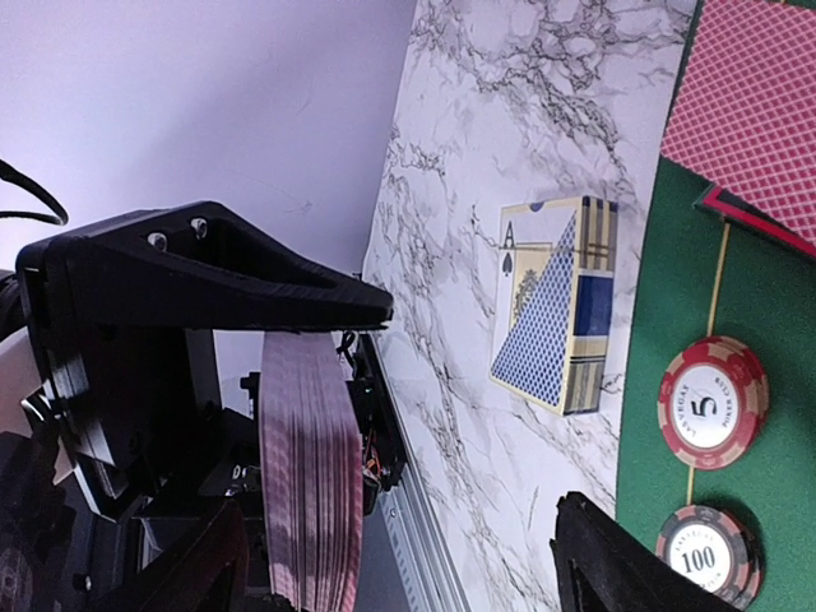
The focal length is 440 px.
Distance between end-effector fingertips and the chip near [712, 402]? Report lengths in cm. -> approx. 9.8 centimeters
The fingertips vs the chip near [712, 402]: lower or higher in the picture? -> lower
